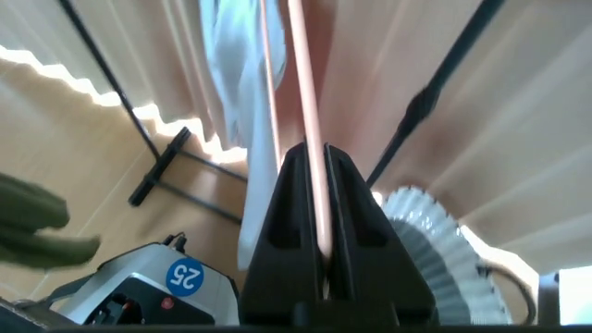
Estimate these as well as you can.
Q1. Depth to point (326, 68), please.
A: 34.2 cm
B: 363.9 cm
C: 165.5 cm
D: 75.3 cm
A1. D

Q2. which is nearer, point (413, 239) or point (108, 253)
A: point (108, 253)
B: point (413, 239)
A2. B

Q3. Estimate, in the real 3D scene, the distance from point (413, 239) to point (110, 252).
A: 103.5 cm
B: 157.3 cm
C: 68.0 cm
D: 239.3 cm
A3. A

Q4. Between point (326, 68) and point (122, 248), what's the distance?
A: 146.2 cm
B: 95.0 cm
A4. B

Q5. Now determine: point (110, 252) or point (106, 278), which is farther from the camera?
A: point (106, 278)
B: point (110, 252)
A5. B

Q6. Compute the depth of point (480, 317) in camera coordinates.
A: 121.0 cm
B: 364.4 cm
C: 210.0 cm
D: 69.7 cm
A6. D

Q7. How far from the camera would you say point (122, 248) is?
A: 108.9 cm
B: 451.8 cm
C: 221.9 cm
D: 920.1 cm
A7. A

